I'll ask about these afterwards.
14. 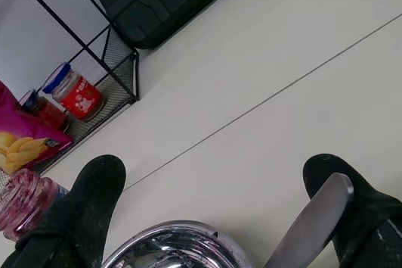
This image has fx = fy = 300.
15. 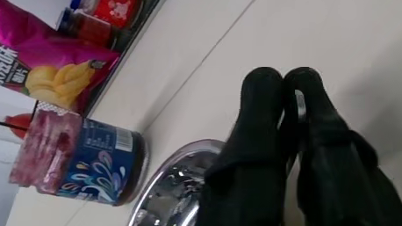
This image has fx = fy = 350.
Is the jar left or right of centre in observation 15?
left

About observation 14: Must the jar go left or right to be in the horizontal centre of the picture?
right

